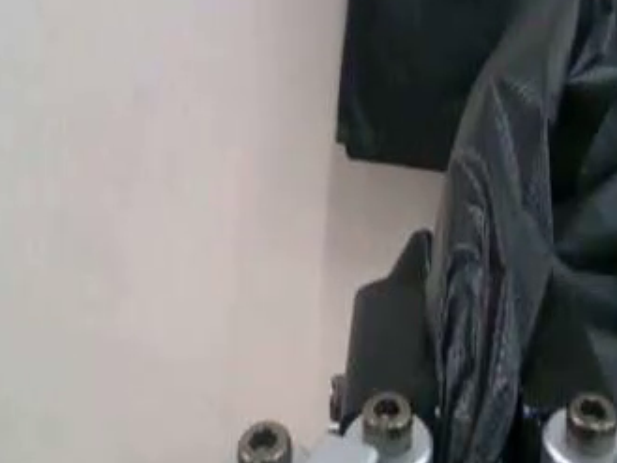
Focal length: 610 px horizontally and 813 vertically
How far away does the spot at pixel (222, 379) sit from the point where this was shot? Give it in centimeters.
46.7 cm
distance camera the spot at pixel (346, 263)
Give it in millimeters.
454 mm
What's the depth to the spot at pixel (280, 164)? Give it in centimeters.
43.9 cm
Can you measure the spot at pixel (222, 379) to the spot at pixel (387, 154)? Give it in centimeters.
18.6 cm
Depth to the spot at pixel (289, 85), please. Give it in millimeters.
428 mm
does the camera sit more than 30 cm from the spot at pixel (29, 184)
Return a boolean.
True
